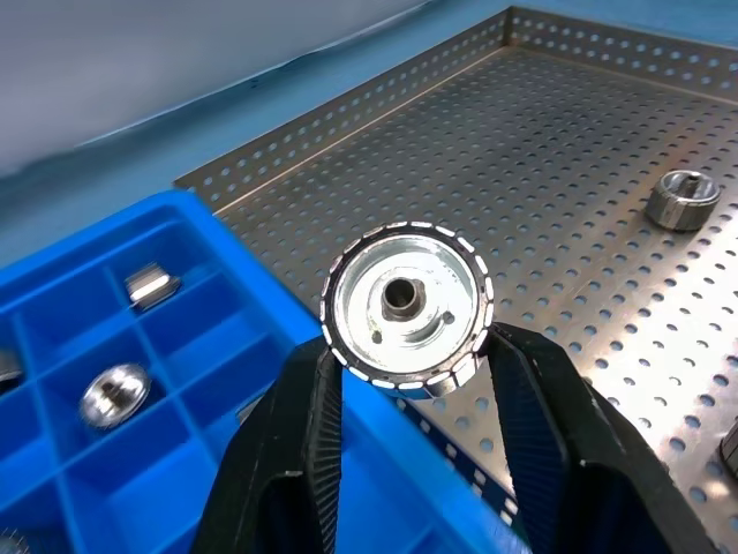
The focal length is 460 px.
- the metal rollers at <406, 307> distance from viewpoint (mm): 98
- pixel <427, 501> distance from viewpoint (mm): 144
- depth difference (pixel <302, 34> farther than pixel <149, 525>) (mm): 329
